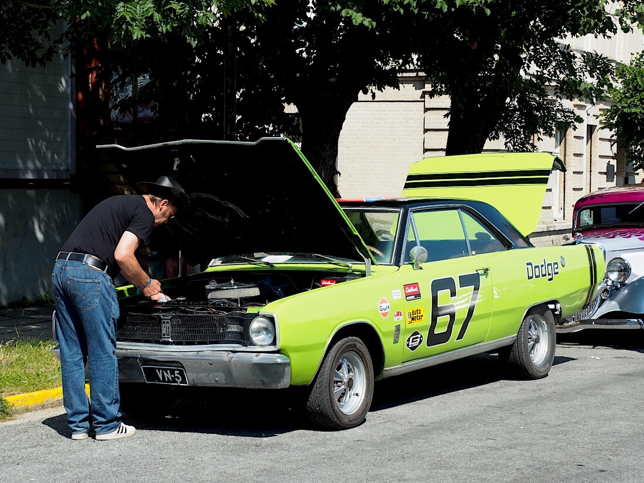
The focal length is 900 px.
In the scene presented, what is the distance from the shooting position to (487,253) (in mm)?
7816

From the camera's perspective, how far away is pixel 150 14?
8406 mm

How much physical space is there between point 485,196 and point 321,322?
3.71 metres

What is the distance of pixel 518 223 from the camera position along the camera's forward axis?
8.95 m

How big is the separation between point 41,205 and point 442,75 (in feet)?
21.4

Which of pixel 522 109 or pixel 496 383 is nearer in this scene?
pixel 496 383

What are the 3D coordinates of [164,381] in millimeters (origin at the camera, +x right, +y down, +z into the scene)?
(-1060, 944, 6059)

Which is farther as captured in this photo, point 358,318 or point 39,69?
point 39,69

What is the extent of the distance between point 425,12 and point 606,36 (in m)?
4.17

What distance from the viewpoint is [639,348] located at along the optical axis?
10188mm

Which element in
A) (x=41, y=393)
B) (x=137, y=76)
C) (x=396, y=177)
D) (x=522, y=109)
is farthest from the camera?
(x=396, y=177)

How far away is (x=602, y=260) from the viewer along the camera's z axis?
9188 millimetres

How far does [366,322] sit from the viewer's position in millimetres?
6270

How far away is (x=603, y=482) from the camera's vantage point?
5027 millimetres

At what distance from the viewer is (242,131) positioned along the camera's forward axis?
41.2ft

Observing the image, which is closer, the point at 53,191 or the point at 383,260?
the point at 383,260

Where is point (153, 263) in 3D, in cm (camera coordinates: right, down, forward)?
(-293, 39, 1562)

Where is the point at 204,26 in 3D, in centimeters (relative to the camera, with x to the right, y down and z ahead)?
(-120, -219, 912)

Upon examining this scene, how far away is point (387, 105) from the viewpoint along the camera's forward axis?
20422 millimetres

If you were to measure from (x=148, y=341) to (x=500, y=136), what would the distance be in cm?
1573

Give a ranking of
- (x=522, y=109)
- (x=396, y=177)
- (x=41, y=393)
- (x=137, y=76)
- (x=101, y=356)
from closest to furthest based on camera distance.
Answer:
(x=101, y=356) < (x=41, y=393) < (x=137, y=76) < (x=522, y=109) < (x=396, y=177)

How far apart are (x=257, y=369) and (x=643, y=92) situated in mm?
14657

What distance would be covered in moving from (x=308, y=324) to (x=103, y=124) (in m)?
9.86
